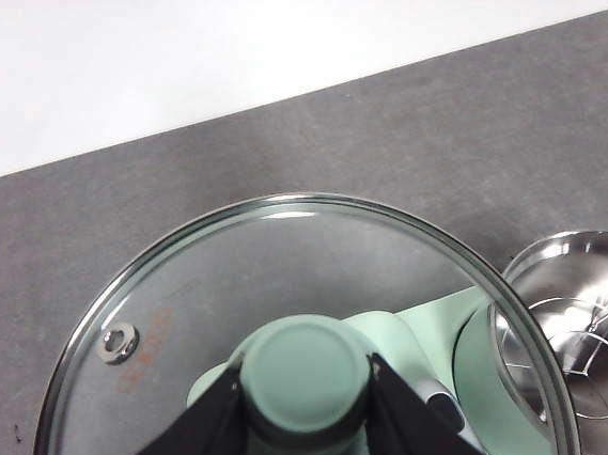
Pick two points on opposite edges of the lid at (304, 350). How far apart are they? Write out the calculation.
Real size ≈ 15.6 cm
Edges: (65, 348), (553, 354)
Apparent size = √((553 − 65)² + (354 − 348)²) = 488 px
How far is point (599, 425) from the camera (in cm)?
32.5
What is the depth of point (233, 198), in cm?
50.6
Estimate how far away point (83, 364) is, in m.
0.156
